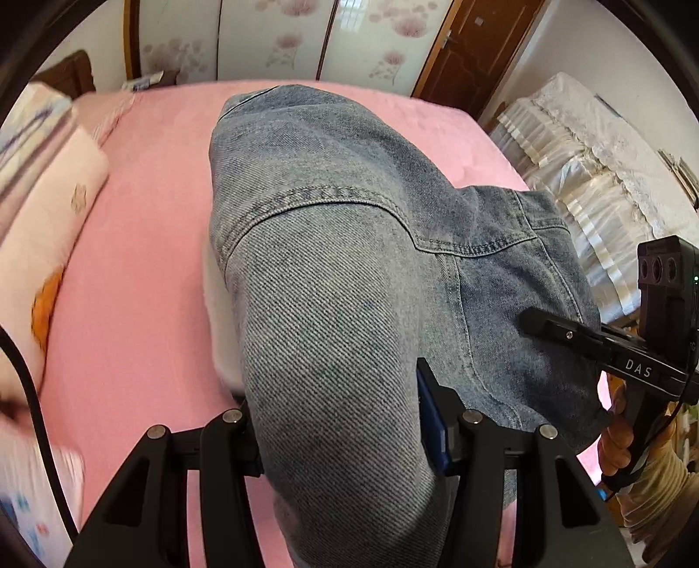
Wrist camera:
From where the picture was taken, the spot at 188,336 is about 368 mm away.
From where the picture was taken, the pink bed at 144,244 is about 415 mm away.
From where the picture was taken, the spot at 131,187 is about 467 mm away.
